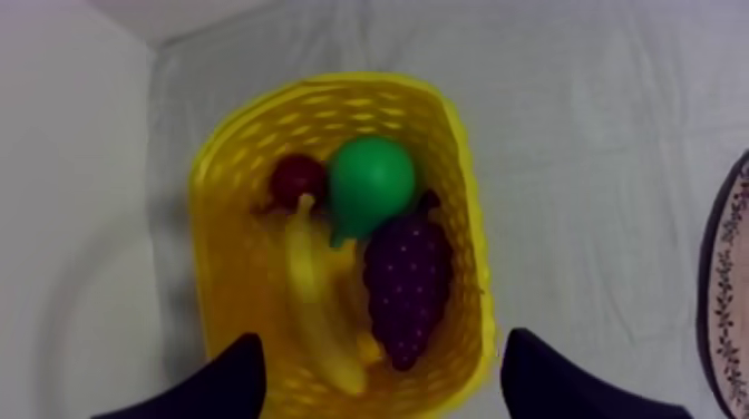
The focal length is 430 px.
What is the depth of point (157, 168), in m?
0.41
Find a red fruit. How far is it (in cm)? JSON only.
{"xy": [300, 176], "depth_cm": 33.2}
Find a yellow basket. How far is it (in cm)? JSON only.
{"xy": [337, 106], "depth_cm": 29.4}
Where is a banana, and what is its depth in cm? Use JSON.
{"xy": [329, 338], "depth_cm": 33.7}
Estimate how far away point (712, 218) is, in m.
0.30
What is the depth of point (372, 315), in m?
0.31
